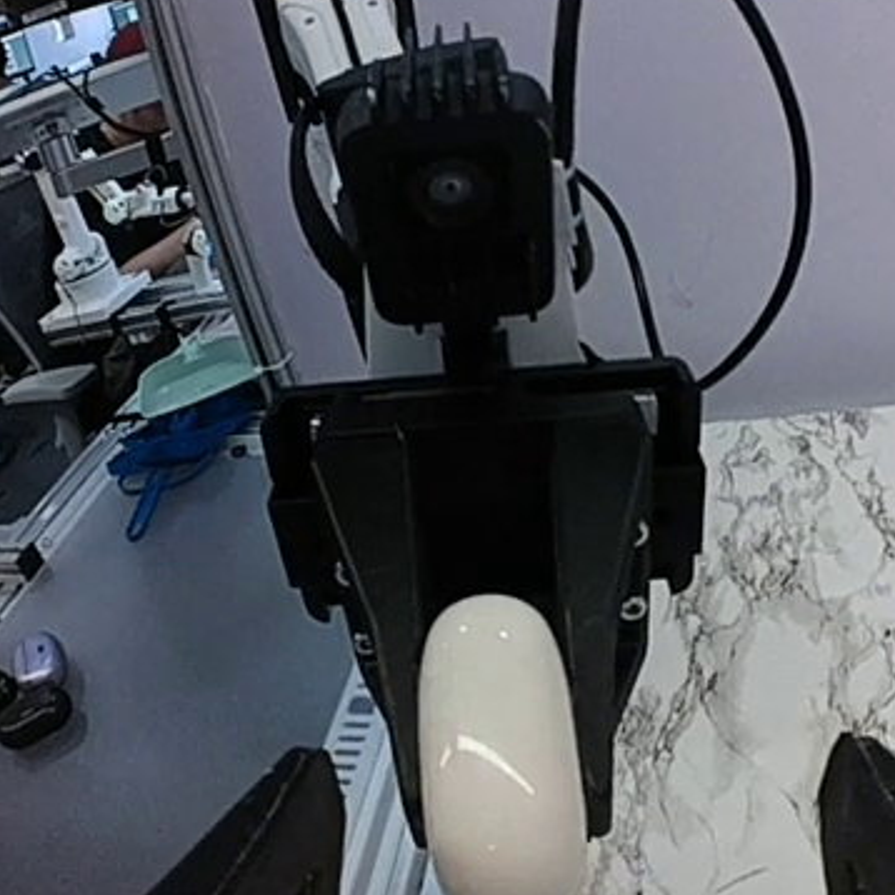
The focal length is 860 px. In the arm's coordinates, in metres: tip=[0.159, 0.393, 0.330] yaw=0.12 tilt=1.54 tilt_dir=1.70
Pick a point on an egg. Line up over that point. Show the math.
Egg: at (503, 766)
Going straight down, the gripper lands at: (606, 868)
Gap right in the picture ~ -0.013 m
Gap up in the picture ~ 0.014 m
Picture right, in the arm's axes = (cos(yaw), sin(yaw)) = (cos(0.12), sin(0.12)) = (0.993, 0.120)
Picture up, in the arm's axes = (-sin(yaw), cos(yaw)) = (-0.120, 0.993)
Move = gap right * picture right + gap up * picture up = -0.013 * (0.993, 0.120) + 0.014 * (-0.120, 0.993) = (-0.015, 0.012) m
New position = tip + move = (0.159, 0.393) + (-0.015, 0.012) = (0.144, 0.405) m
Length of the move = sqrt((-0.015)**2 + 0.012**2) = 0.019 m
Lined up before the move (within 0.02 m)? 0.019 < 0.02, so yes
